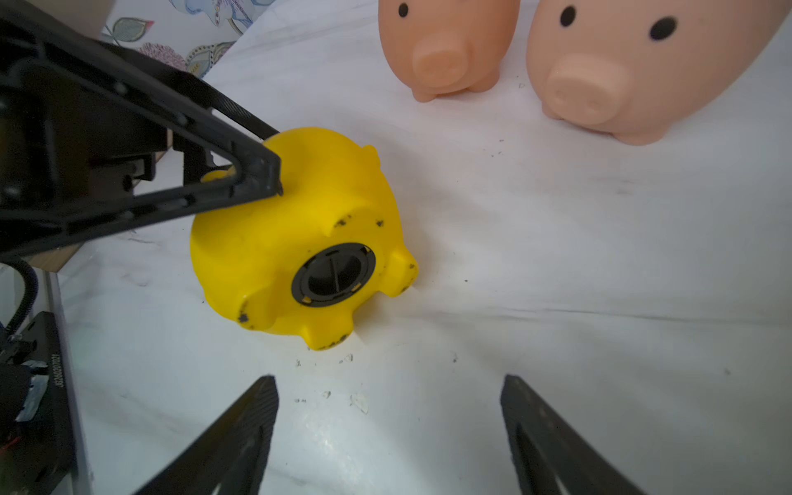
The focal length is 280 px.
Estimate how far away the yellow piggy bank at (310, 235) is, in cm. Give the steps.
Real size ≈ 9.5 cm
Edges: (217, 312), (384, 176)
Size in the image = √((384 − 217)² + (312 − 176)²) = 215 px
Distance from the camera = focal length × real size / size in the image = 280 × 9.5 / 215 = 12.4 cm
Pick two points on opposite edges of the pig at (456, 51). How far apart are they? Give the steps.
Real size ≈ 8.6 cm
Edges: (383, 51), (506, 51)
Size in the image = 506 − 383 = 123 px
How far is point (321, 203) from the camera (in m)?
0.115
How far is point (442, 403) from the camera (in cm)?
15.0
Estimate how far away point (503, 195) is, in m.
0.186
